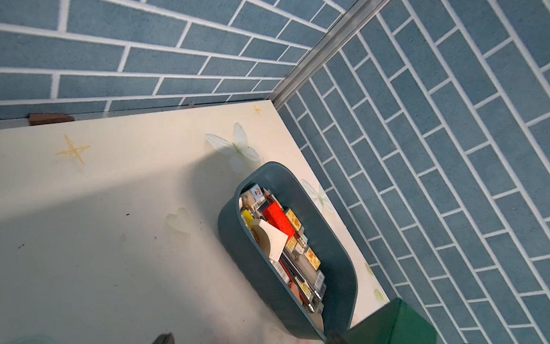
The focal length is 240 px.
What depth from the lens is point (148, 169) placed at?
0.995 feet

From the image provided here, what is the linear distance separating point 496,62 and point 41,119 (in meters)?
0.66

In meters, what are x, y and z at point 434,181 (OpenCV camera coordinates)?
(0.320, 0.022, 0.531)

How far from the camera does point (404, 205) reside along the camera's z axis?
1.870 feet

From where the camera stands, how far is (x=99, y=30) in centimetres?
22.4

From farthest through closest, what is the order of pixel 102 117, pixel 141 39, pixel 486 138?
pixel 486 138
pixel 102 117
pixel 141 39

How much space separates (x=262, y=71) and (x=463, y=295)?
61.6cm

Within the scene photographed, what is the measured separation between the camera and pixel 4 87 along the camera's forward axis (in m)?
0.20

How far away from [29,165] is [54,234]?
0.236 ft

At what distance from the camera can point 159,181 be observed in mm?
305

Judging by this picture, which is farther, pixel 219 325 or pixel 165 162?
pixel 165 162

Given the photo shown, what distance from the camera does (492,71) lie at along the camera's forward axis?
462 mm

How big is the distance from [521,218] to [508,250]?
0.06 m

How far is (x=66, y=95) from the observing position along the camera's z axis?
10.01 inches

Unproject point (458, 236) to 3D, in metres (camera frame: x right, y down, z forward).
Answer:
(0.371, 0.127, 0.528)

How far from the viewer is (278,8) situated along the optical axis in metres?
0.38

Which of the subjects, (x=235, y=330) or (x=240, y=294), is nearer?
(x=235, y=330)

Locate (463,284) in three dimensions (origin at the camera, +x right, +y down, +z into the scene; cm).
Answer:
(39.8, 22.7, 54.0)

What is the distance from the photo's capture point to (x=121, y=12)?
225mm

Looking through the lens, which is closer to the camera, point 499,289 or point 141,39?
point 141,39

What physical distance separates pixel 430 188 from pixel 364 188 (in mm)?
129

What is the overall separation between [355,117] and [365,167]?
110 millimetres

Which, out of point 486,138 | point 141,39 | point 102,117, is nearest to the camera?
point 141,39
